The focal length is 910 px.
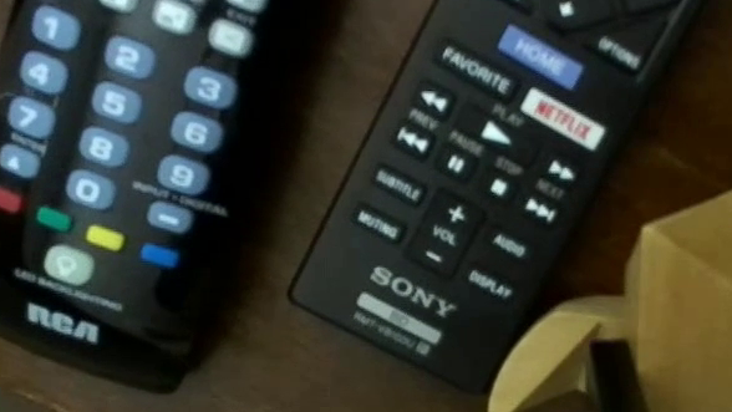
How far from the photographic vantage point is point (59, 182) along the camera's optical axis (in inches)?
7.10

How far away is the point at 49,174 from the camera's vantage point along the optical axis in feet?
0.593

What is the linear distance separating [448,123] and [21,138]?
78 millimetres

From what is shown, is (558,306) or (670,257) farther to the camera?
(558,306)

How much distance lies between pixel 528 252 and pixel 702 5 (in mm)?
57

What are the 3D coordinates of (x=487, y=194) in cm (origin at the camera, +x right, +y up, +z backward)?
(2.4, 0.2, -17.8)

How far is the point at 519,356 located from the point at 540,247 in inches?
0.90

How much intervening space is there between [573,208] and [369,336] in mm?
49

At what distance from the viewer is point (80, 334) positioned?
188 millimetres

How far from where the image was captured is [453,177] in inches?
7.05

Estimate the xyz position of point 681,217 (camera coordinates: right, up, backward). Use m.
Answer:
(0.054, -0.002, -0.152)

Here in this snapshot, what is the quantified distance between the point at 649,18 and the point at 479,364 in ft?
0.250

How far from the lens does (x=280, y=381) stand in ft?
0.684

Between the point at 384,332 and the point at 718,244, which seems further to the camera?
the point at 384,332

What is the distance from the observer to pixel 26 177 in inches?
7.14

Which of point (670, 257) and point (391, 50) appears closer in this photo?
point (670, 257)

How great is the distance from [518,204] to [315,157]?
0.046 meters

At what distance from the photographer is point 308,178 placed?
0.200m

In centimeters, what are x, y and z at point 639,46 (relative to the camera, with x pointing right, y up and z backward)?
(5.1, 3.0, -16.8)

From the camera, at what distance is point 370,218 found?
0.182 metres

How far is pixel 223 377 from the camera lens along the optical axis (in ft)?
0.690
